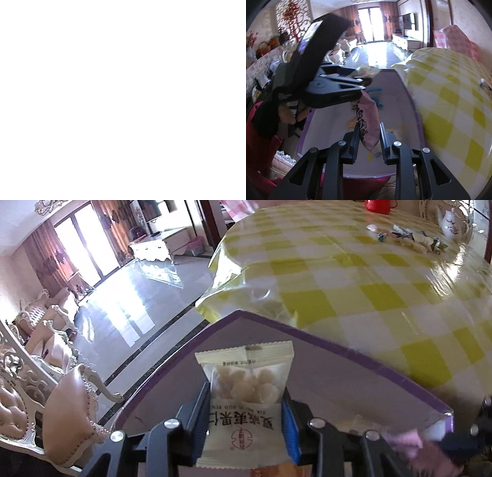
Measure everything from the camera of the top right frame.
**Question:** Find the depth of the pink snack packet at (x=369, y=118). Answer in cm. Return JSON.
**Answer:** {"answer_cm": 11}

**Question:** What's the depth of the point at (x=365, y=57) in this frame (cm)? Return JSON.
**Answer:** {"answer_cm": 273}

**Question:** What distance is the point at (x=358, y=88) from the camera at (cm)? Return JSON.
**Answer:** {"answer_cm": 13}

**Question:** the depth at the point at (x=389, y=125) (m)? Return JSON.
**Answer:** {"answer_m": 0.27}

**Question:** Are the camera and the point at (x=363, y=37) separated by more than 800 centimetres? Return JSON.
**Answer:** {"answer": false}

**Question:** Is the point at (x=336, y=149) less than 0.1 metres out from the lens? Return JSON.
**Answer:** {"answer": true}

